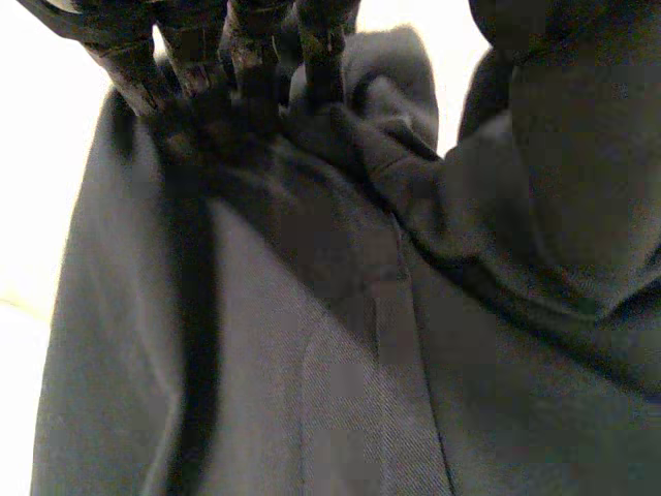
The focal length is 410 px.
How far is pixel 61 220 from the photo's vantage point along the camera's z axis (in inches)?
18.72

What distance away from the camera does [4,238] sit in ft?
1.504

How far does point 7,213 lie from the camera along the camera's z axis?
454 mm
